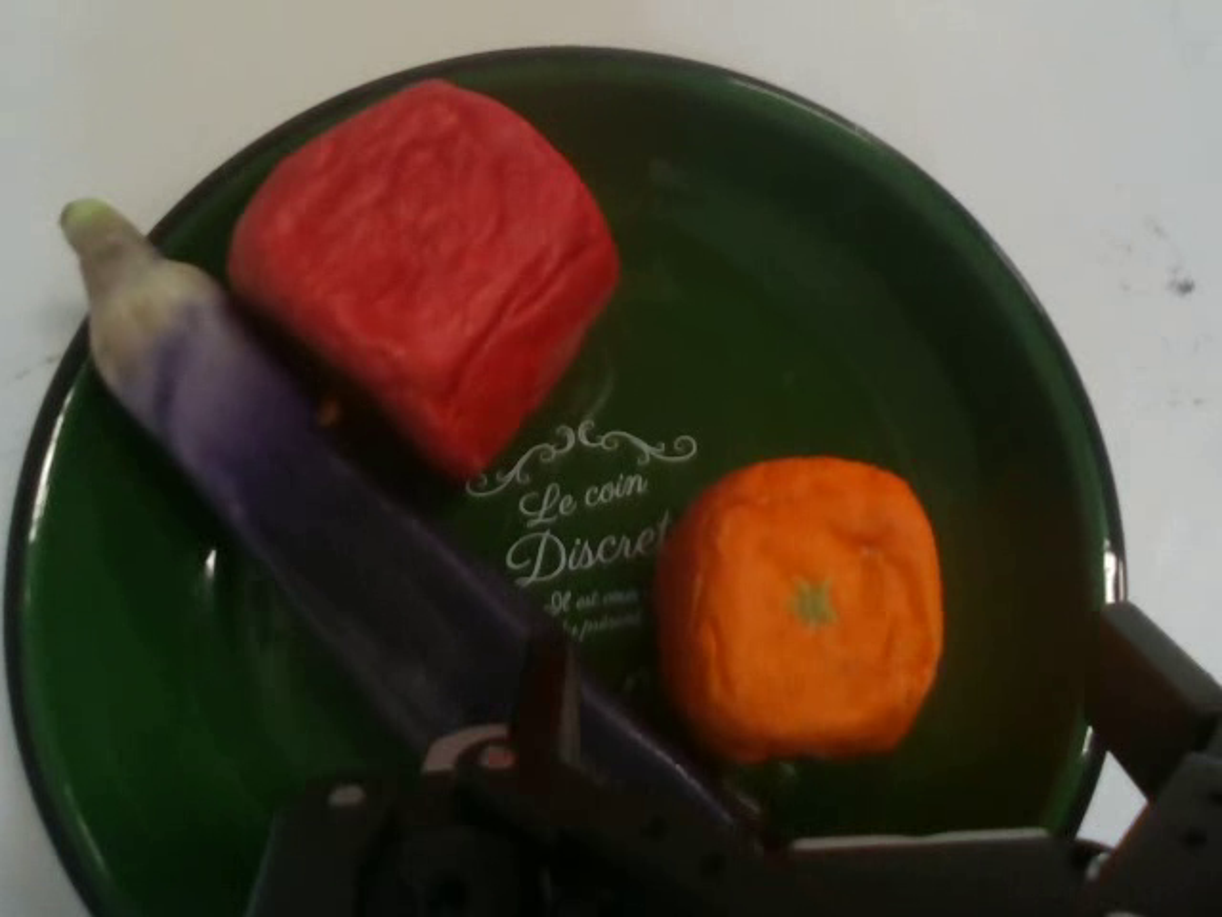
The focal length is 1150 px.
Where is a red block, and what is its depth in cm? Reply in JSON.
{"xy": [426, 243], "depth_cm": 21.3}
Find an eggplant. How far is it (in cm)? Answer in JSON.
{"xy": [430, 631], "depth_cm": 21.8}
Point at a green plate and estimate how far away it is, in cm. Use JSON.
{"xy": [812, 304], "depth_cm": 26.7}
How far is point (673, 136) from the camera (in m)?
0.263
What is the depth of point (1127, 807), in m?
0.253
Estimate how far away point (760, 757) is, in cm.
21.8
